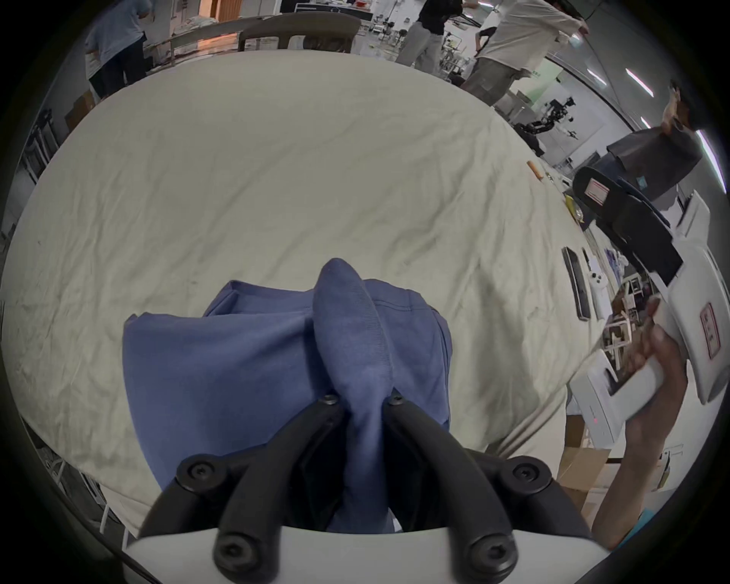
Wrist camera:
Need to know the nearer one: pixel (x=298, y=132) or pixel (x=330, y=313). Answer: pixel (x=330, y=313)
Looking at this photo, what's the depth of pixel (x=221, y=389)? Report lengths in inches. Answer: 3.6
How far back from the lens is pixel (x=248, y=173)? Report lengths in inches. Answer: 7.2
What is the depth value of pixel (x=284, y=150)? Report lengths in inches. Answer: 8.0
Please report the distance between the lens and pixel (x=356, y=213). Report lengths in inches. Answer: 8.0
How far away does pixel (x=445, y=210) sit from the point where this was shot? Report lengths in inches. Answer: 9.7
